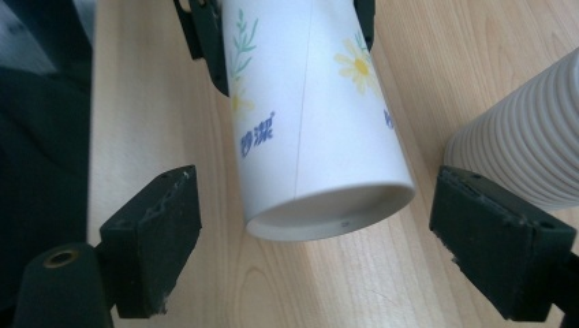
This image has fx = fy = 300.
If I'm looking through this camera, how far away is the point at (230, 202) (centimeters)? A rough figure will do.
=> 20
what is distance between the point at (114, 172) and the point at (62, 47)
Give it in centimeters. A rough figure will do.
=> 35
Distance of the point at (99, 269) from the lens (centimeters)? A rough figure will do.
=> 6
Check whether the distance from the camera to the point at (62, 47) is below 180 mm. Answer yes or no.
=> No
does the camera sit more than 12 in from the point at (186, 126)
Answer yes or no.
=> No
